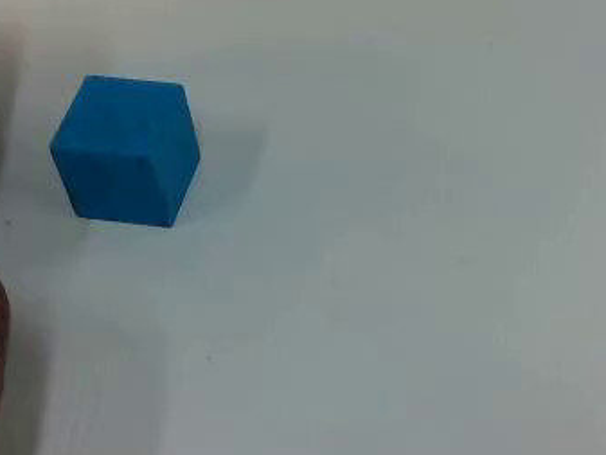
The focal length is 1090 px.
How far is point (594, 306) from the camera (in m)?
0.475
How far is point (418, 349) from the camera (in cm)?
46.6
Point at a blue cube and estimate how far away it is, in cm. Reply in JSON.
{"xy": [126, 150], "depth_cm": 48.7}
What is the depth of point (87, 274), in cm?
50.6
